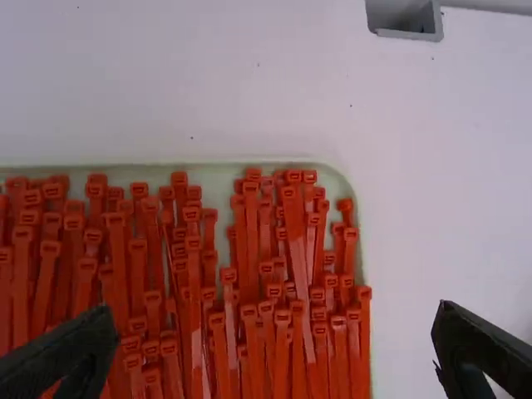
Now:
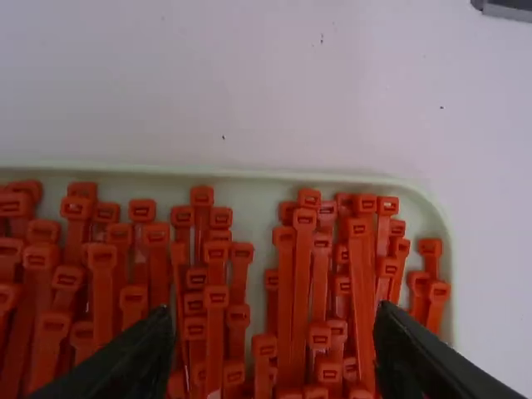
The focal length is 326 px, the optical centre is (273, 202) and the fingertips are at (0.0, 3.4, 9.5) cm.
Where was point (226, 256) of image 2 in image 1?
[198, 216]
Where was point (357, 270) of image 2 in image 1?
[290, 222]
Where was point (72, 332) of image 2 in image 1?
[99, 271]
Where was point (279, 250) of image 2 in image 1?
[235, 212]
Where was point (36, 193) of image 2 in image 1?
[66, 183]
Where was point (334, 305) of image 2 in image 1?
[277, 248]
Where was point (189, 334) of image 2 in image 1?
[177, 269]
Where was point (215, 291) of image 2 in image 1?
[192, 239]
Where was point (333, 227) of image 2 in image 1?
[272, 194]
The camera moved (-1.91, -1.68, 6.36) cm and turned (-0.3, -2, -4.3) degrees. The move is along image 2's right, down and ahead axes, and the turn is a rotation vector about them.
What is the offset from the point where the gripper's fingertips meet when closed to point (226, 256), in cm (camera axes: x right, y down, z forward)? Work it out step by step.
Match in image 1: (198, 216)
Lens distortion: small
Corrected for the turn = (198, 216) rotated by (0.3, 2, 4.3) degrees = (209, 209)
Parallax in y = 209 - 256 = -47 px
Pixels from centre = 209 - 202 = 7 px
Depth = (focal length * move down - pixels from centre * move ahead) / parallax = (326 * (-1.68) - 7 * 6.36) / (-47) = (-547.68 - 44.52) / (-47) = -592.2 / (-47) = 12.6 cm
Right of the camera = (x - centre x) * depth / focal length = (226 - 273) * 12.6 / 326 = -1.8 cm
Down from the camera = (y - centre y) * depth / focal length = (256 - 202) * 12.6 / 326 = 2.1 cm
From the fingertips = (right, down, depth) - fingertips = (-1.8, 2.1, 12.6) - (0.0, 3.4, 9.5) = (-1.8, -1.3, 3.1) cm
Between the fingers? no
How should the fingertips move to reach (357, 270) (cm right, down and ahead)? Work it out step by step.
Match in image 1: (290, 222)
Lens distortion: small
Corrected for the turn = (290, 222) rotated by (0.3, 2, 4.3) degrees = (300, 222)
Parallax in x = 300 - 357 = -57 px
Pixels from centre = 300 - 273 = 27 px
Depth = (focal length * move right - pixels from centre * move ahead) / parallax = (326 * (-1.91) - 27 * 6.36) / (-57) = (-622.66 - 171.72) / (-57) = -794.38 / (-57) = 13.9 cm
Right of the camera = (x - centre x) * depth / focal length = (357 - 273) * 13.9 / 326 = 3.6 cm
Down from the camera = (y - centre y) * depth / focal length = (270 - 202) * 13.9 / 326 = 2.9 cm
From the fingertips = (right, down, depth) - fingertips = (3.6, 2.9, 13.9) - (0.0, 3.4, 9.5) = (3.6, -0.5, 4.4) cm
Between the fingers? no
